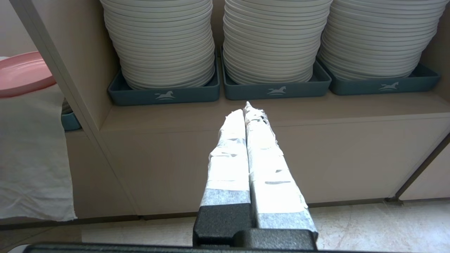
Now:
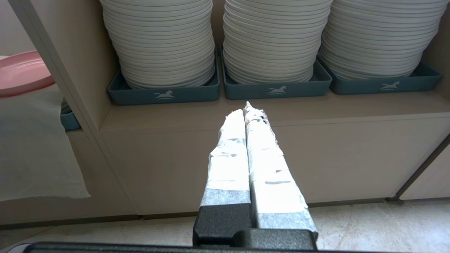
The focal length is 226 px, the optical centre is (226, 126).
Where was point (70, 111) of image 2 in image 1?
[71, 112]
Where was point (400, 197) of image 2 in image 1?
[400, 197]
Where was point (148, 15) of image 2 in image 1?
[148, 16]
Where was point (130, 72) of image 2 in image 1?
[131, 73]
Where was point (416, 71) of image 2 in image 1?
[414, 72]
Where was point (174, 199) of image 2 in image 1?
[174, 199]
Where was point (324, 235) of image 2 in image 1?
[323, 235]
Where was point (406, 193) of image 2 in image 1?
[406, 193]
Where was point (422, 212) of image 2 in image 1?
[421, 212]
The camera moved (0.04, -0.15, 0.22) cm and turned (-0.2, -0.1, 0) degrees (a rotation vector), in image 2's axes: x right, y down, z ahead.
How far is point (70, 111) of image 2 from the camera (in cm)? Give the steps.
In image 1: (71, 112)
Lens distortion: small
With the camera's turn undone = (71, 112) rotated by (0.2, 0.1, 0) degrees = (72, 111)
Shift in x = 72 - 70 = 2 px, too small to triangulate
Estimated depth ~ 44.6 cm
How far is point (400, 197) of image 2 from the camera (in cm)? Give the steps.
In image 1: (400, 197)
Lens distortion: small
With the camera's turn undone = (400, 197) rotated by (0.2, 0.1, 0) degrees = (400, 196)
Shift in y = 196 - 197 = -1 px, too small to triangulate
Estimated depth ~ 71.1 cm
